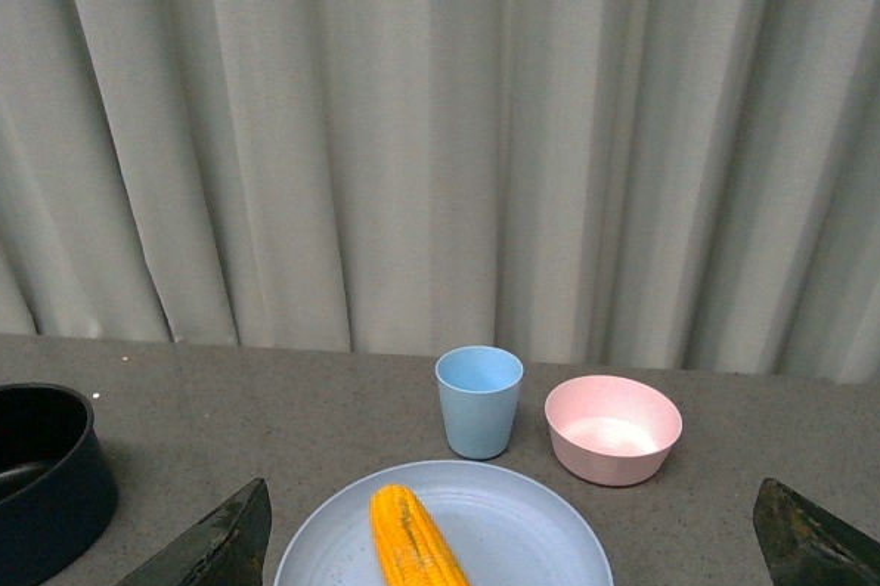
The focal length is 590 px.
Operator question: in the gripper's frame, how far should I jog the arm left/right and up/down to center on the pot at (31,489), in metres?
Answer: 0.294 m to the left and 0.203 m down
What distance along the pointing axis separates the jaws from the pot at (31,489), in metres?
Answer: 0.221 m
